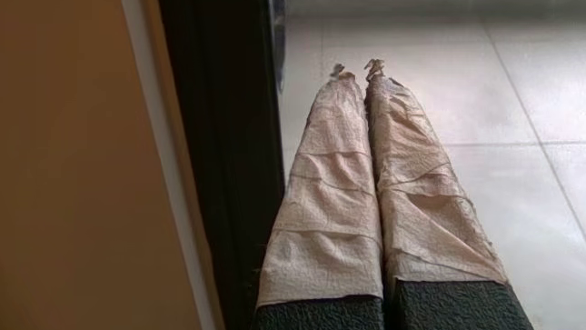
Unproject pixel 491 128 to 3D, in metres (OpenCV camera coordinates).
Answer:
(0.538, -0.099, 1.589)

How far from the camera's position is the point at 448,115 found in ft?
5.378

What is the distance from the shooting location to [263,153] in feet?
2.166

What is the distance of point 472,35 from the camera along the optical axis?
6.402 ft

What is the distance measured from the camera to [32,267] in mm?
634

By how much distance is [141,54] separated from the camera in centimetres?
50.0

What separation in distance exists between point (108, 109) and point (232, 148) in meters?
0.174

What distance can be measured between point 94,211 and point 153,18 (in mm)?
196

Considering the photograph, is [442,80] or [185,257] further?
[442,80]

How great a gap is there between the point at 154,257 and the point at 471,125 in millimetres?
1186

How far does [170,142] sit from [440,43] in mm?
1512

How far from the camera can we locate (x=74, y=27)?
46.1 cm

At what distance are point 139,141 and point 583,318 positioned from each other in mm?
969

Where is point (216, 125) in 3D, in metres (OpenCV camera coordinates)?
(-0.081, -0.043, 0.631)

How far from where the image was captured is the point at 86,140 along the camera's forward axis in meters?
0.529

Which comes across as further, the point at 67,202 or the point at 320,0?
the point at 320,0

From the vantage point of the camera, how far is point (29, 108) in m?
0.507

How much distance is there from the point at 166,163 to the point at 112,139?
62mm

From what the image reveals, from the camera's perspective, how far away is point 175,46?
0.563 metres

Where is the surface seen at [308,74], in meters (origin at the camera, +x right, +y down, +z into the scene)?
(0.048, -0.286, 1.846)
